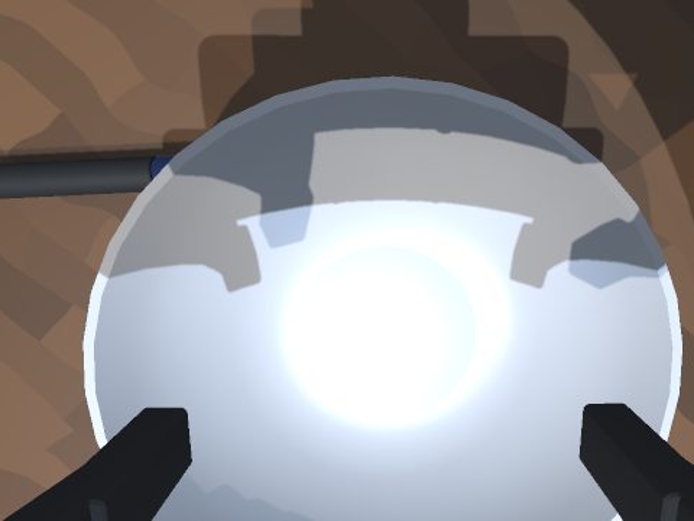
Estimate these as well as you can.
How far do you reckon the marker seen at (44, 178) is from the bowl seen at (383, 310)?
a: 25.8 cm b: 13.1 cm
b: 13.1 cm
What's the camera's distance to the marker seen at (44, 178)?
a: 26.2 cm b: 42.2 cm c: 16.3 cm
c: 16.3 cm
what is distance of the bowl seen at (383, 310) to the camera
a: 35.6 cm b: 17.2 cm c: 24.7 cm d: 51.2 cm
b: 17.2 cm
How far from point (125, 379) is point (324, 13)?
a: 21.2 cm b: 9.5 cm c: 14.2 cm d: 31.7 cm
c: 14.2 cm
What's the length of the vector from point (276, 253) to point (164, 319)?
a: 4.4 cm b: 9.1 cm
a: 4.4 cm
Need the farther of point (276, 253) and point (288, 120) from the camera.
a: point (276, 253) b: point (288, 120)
a: point (276, 253)
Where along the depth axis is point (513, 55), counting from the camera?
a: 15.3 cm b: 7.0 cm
a: 15.3 cm
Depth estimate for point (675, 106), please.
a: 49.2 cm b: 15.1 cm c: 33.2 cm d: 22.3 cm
b: 15.1 cm
